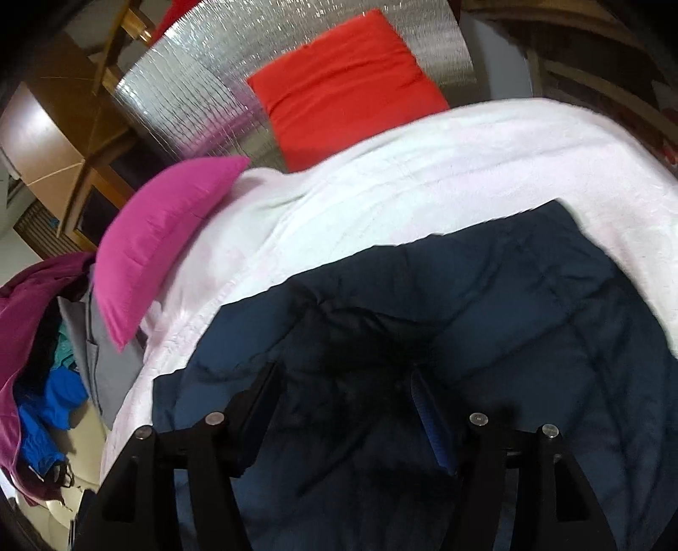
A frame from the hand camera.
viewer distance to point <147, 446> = 2.1 in.
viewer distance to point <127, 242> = 14.0 in.
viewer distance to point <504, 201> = 9.1 in.
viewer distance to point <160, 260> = 15.3 in.
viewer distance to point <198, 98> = 21.4 in.
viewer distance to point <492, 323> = 4.9 in.
